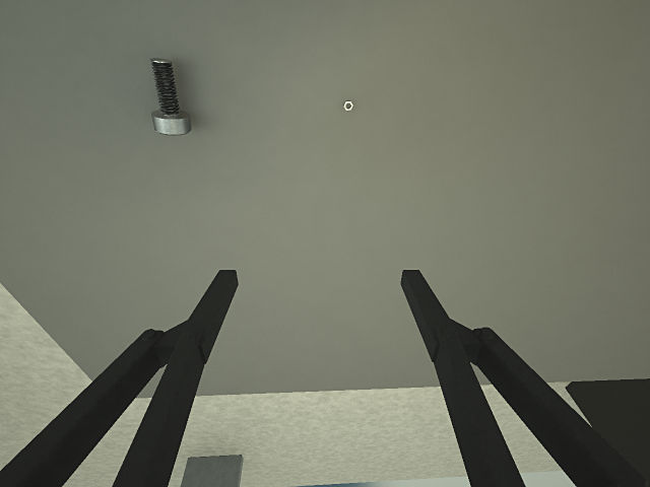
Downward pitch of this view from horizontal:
52°
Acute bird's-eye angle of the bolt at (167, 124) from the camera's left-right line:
82°
